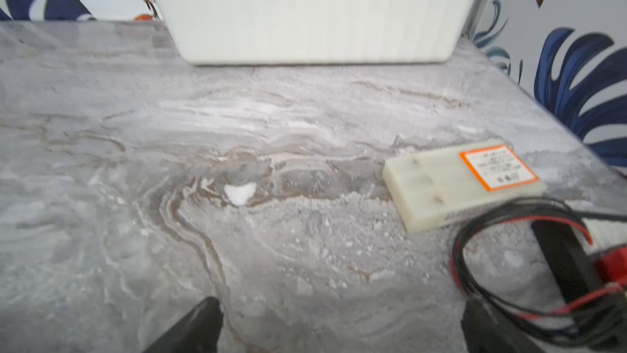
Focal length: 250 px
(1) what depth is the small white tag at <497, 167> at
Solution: about 6.9 in
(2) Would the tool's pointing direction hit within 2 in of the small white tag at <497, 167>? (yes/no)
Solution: no
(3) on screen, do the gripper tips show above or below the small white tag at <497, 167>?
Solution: below
